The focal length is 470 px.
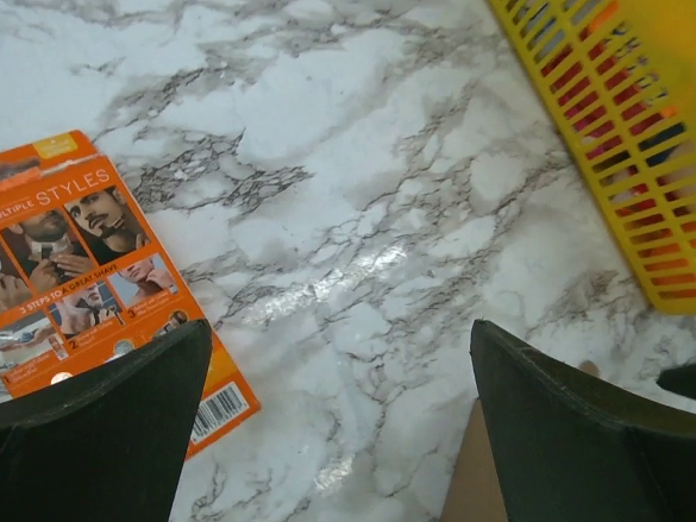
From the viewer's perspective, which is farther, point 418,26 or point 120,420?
point 418,26

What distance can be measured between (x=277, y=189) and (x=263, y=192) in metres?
0.01

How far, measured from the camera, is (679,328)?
449 mm

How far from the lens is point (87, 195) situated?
0.870ft

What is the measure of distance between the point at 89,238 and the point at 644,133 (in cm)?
41.3

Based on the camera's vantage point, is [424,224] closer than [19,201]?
No

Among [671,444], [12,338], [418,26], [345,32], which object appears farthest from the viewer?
[418,26]

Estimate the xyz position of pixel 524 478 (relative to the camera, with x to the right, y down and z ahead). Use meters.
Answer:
(0.040, 0.049, 0.102)

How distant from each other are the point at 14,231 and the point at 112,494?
0.21 metres

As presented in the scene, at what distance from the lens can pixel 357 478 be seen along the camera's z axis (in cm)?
30.2

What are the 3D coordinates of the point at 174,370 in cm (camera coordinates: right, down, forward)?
(-4.6, 2.9, 12.2)

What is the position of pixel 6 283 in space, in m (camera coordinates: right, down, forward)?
(-0.175, 0.012, 0.240)

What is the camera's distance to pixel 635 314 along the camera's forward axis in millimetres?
432

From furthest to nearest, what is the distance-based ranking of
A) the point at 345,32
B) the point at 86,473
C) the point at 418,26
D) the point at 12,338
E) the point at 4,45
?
the point at 418,26 → the point at 345,32 → the point at 4,45 → the point at 12,338 → the point at 86,473

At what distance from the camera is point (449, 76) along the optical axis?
1.386 feet

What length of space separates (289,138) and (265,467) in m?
0.23

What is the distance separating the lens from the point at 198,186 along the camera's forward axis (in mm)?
315

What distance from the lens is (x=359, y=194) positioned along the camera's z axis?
358mm

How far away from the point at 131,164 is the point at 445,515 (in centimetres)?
31.6

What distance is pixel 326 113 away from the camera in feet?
1.20

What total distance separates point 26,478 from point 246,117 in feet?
1.00

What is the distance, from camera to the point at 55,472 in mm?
75

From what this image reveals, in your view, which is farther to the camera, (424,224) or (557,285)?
(557,285)
